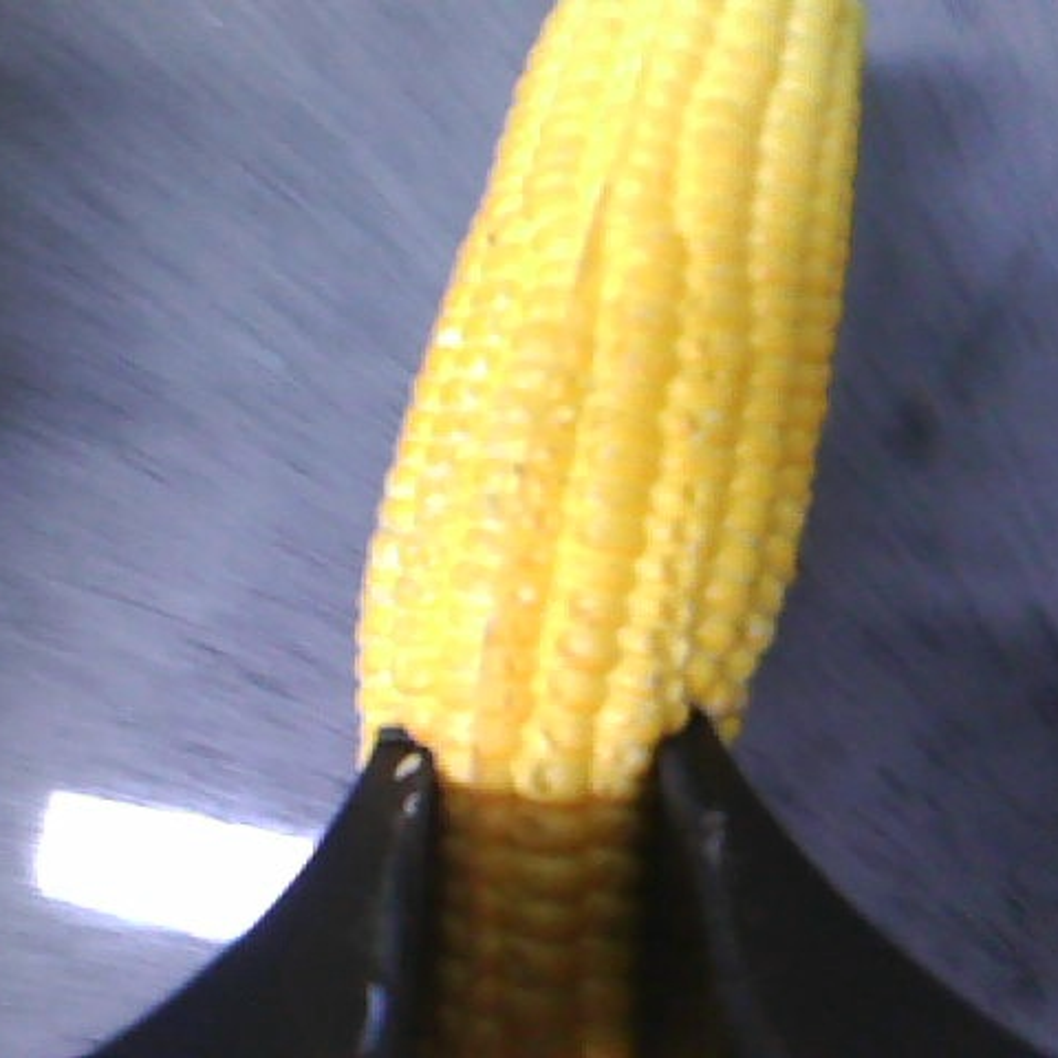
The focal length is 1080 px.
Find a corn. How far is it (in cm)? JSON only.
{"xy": [589, 519], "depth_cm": 10.1}
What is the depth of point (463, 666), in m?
0.101
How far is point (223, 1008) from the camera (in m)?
0.069
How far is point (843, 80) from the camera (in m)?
0.118
